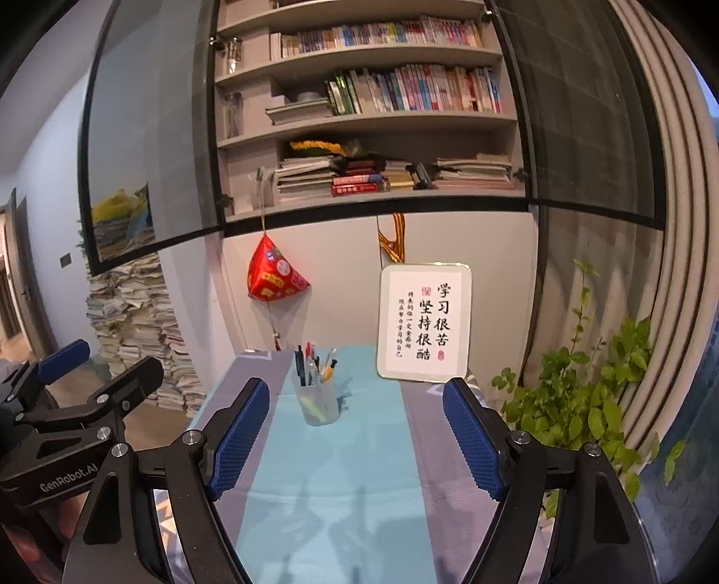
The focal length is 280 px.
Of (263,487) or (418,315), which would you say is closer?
(263,487)

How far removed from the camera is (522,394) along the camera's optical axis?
0.683 meters

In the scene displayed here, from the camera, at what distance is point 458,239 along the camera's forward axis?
0.792 meters

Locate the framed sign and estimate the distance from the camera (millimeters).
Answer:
(424, 320), 550 millimeters

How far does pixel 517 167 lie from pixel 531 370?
2.630 ft

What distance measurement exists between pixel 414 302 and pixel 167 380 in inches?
50.36

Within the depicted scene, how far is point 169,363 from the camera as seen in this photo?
1.092 meters

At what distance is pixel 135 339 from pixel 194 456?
148.6 centimetres

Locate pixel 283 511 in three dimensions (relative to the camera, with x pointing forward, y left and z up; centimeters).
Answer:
(29.8, 10.3, -28.3)

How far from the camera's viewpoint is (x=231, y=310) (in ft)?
2.996

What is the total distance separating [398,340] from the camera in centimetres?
56.8

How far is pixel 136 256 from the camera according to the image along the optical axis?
1.547 feet

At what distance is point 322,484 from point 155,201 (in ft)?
2.533

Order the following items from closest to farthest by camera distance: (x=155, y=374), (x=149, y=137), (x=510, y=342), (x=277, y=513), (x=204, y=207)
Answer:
1. (x=155, y=374)
2. (x=277, y=513)
3. (x=149, y=137)
4. (x=204, y=207)
5. (x=510, y=342)

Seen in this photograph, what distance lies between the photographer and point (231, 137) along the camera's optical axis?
76.5 centimetres

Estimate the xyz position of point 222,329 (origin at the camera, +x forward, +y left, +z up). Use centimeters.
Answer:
(88.8, 47.2, -8.1)

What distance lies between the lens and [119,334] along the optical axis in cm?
108.2

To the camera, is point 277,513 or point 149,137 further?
point 149,137
